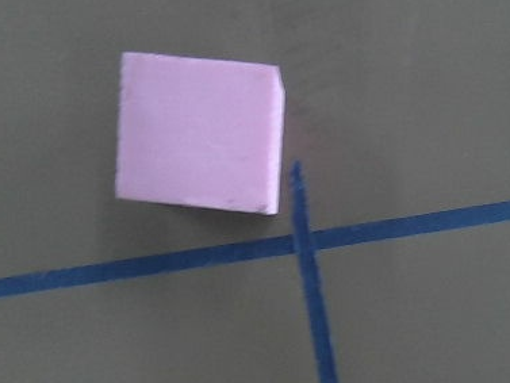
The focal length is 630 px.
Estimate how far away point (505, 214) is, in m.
0.32
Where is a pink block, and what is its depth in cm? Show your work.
Pixel: (199, 127)
Opposite edges: (119, 126), (280, 140)
Size in pixels = √((280 − 119)² + (140 − 126)²) = 162 px
True size ≈ 6.5 cm
Depth = focal length × true size ÷ size in pixels = 630 × 6.5 ÷ 162 = 25.3 cm
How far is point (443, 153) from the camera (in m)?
0.31
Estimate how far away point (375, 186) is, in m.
0.31
